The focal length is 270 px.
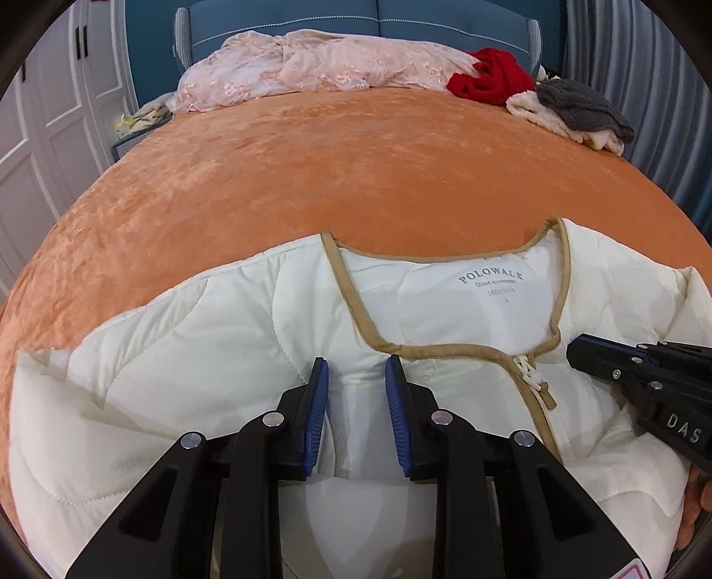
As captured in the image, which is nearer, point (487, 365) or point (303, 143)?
point (487, 365)

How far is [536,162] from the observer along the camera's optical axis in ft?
0.965

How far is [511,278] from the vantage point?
13.9cm

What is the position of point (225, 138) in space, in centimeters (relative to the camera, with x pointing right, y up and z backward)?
(-21.4, 25.9, -35.3)

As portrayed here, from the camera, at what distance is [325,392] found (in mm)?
97

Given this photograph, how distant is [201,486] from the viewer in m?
0.050

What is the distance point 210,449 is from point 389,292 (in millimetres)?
108

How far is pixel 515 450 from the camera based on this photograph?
0.057 metres

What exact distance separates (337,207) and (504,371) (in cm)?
15.6

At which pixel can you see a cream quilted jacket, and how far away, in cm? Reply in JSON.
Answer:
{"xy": [200, 356], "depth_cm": 10.8}

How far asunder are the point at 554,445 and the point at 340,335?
10.9 cm

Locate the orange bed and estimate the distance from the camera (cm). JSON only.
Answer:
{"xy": [356, 178], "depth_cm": 22.9}

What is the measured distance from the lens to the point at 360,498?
0.237 ft

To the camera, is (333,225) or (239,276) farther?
(333,225)

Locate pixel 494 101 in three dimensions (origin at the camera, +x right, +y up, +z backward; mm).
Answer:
(445, 645, -646)

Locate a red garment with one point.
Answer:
(494, 75)

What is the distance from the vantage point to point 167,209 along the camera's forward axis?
0.213 metres

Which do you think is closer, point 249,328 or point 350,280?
point 249,328

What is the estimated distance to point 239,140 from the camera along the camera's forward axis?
33.9 centimetres

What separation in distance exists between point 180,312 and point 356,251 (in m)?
0.108
